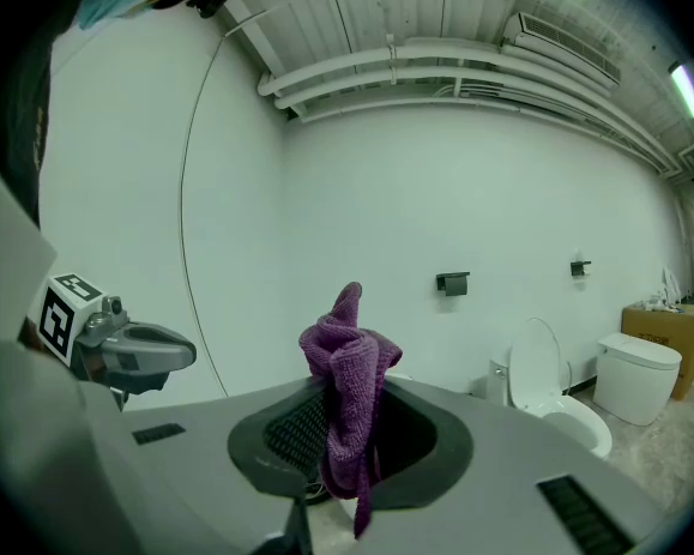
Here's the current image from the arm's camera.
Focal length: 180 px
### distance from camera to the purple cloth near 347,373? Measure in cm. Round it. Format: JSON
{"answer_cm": 8}

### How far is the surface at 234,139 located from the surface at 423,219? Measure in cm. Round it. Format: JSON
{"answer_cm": 127}

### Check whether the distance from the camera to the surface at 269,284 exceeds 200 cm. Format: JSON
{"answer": false}

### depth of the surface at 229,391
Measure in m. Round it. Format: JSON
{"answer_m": 0.69}

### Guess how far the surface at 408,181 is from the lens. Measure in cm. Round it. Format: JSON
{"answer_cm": 112}

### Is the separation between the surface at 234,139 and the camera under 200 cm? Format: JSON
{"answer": true}

